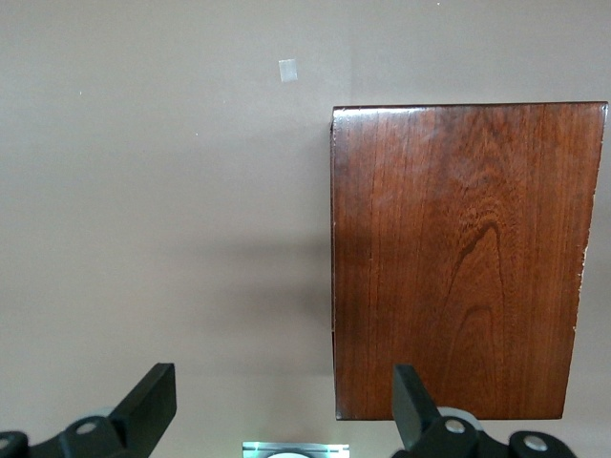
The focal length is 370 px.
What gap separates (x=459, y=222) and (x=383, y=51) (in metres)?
0.303

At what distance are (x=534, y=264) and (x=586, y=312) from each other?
1.116 feet

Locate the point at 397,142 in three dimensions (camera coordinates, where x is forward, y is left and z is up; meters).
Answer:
(0.355, -0.086, 0.087)

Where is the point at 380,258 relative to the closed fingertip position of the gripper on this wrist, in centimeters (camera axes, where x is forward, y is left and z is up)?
(21.5, -8.4, 3.7)

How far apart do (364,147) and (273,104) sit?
24.7cm

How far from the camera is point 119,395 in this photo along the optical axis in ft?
2.185

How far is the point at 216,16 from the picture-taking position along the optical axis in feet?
1.731

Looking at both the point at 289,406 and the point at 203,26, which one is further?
the point at 289,406

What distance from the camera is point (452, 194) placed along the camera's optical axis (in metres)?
0.363

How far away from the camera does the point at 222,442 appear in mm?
682

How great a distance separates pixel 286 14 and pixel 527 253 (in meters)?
0.444

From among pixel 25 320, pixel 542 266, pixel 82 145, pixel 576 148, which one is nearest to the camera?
pixel 576 148

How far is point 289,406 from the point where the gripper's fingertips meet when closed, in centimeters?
55.6

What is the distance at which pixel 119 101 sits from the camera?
557 millimetres

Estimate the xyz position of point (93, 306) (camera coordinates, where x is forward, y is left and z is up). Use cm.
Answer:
(63.0, 36.9, -12.6)

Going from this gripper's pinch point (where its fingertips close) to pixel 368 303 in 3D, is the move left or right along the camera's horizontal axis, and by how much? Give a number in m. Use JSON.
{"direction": "right", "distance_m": 0.074}

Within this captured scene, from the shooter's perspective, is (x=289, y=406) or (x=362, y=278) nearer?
(x=362, y=278)

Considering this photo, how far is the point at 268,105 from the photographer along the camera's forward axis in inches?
21.72

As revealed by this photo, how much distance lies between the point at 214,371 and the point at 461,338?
0.437 meters

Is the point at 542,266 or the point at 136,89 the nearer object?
the point at 542,266

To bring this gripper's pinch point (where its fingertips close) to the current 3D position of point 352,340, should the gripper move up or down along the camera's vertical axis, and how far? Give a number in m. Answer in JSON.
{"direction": "down", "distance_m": 0.054}

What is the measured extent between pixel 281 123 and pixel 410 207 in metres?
0.275

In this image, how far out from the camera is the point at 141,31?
1.754 ft

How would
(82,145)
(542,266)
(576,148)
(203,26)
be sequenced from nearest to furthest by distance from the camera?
(576,148) → (542,266) → (203,26) → (82,145)

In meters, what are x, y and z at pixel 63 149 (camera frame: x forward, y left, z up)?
(0.574, 0.384, 0.131)

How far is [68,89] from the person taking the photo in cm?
55.5

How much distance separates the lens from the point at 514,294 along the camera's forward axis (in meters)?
0.384
